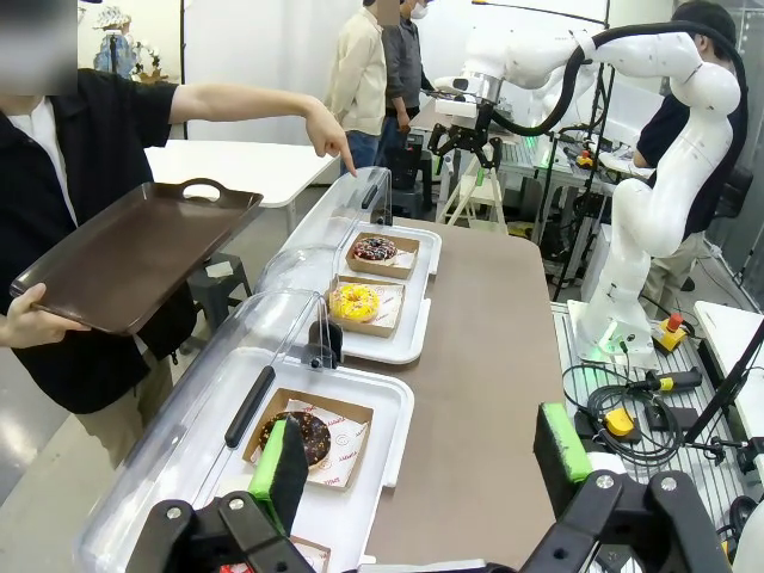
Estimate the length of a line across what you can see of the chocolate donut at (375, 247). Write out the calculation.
Actual size ≈ 9.7 cm
Edges: (353, 248), (396, 248)
Size in the image = 396 − 353 = 43 px
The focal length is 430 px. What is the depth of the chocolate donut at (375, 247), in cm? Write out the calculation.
Distance from the camera = focal length × actual size / size in the image = 430 × 9.7 / 43 = 97.0 cm
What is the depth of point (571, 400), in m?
0.836
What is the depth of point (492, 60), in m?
0.711
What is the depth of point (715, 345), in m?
0.888
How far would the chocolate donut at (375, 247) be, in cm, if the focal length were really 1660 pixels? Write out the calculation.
Distance from the camera = focal length × actual size / size in the image = 1660 × 9.7 / 43 = 374.5 cm
